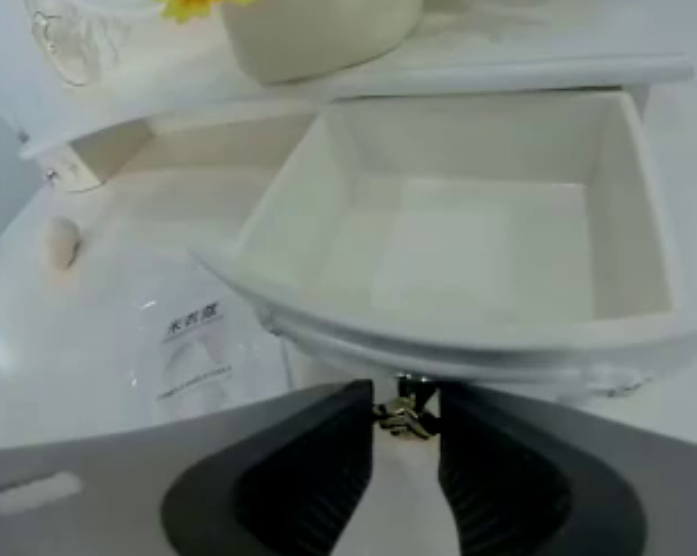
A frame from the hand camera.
Which is closer: the spot located at (191,339), the surface at (325,41)?
surface at (325,41)
So which is further, the surface at (126,337) or the surface at (625,76)?
surface at (126,337)
does the surface at (421,509) sit further than 7cm away from the lens
Yes or no?
yes
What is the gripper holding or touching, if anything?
It appears to be gripping the ornate metallic knob on the front of the drawer.
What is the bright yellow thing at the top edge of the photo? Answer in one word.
Flower
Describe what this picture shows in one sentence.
A gripper is in front of an open, empty white drawer in a white piece of furniture, with a clear plastic packet and a small egg-shaped object on the white surface to the left.
need distance the surface at (126,337) to the surface at (289,414)
Use centimetres. Leave out the unit.
20.0
